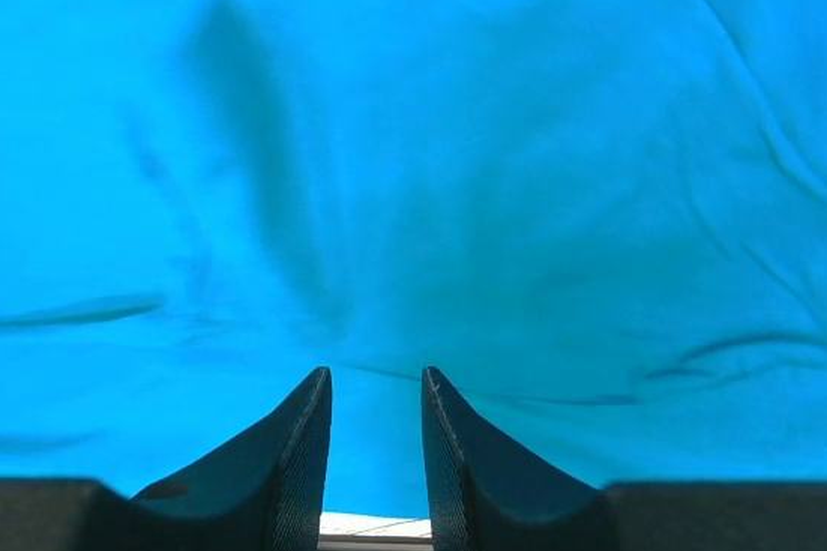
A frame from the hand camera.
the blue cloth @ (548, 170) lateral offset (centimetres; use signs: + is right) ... 4.6
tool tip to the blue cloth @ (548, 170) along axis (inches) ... 1.9
